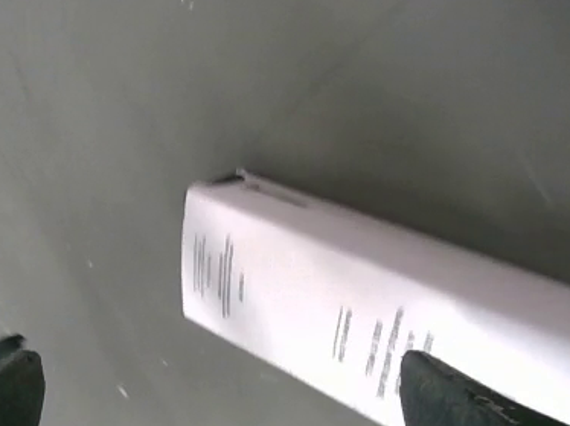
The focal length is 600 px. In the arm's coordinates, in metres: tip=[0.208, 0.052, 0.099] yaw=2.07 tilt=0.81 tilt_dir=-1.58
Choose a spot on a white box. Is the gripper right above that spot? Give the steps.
White box: pixel (316, 286)
Where the gripper would land: (340, 283)
Gap right in the image ≈ -0.008 m
Gap up in the image ≈ -0.004 m
Image right, in the arm's axes = (cos(yaw), sin(yaw)) = (cos(2.07), sin(2.07)) = (-0.479, 0.878)
Image up, in the arm's axes = (-sin(yaw), cos(yaw)) = (-0.878, -0.479)
Move = gap right * image right + gap up * image up = -0.008 * (-0.479, 0.878) + (-0.004) * (-0.878, -0.479) = (0.007, -0.005) m
New position = tip + move = (0.208, 0.052) + (0.007, -0.005) = (0.215, 0.047) m
Length of the move = sqrt(0.007^2 + (-0.005)^2) = 0.009 m
Lined up (within 0.02 m)? 0.009 < 0.02, so yes
